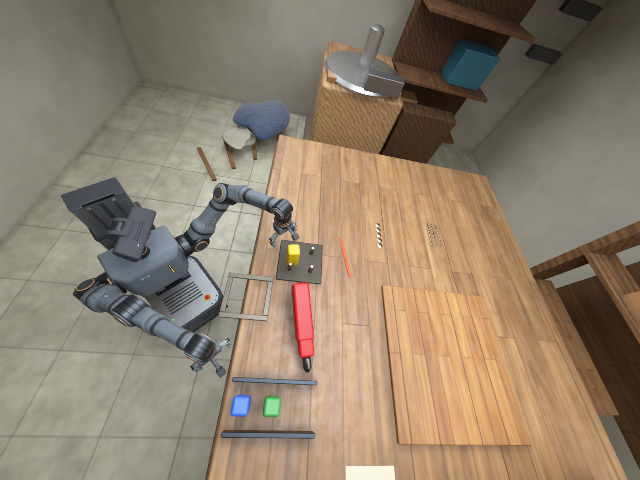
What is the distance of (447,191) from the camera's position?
1706mm

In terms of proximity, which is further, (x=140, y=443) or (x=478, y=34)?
(x=478, y=34)

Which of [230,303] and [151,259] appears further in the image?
[230,303]

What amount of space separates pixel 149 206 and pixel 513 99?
432.1 centimetres

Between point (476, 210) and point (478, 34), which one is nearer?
point (476, 210)

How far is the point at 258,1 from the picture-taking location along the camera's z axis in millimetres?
2305

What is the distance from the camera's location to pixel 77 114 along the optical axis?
217.2 cm

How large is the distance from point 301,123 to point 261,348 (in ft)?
9.822

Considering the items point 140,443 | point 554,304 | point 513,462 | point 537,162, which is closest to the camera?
point 513,462

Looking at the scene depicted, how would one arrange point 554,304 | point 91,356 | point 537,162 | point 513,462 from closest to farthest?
1. point 513,462
2. point 91,356
3. point 554,304
4. point 537,162

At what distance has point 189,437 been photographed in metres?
1.400

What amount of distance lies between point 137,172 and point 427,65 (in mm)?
3072

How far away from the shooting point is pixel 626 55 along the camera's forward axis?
6.654ft

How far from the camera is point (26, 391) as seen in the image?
4.469 feet

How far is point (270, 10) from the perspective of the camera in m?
2.357

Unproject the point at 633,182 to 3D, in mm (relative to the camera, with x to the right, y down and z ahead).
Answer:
(2497, -458, 1882)

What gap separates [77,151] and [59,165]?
0.773 feet

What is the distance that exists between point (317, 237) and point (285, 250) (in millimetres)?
196

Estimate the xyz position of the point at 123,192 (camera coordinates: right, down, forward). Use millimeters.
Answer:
(-745, -180, 896)

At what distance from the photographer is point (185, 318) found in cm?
149.4

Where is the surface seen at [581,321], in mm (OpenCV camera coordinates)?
(2045, 637, 1848)

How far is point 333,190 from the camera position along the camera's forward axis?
4.871 feet

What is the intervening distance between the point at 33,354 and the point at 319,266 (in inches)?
73.42
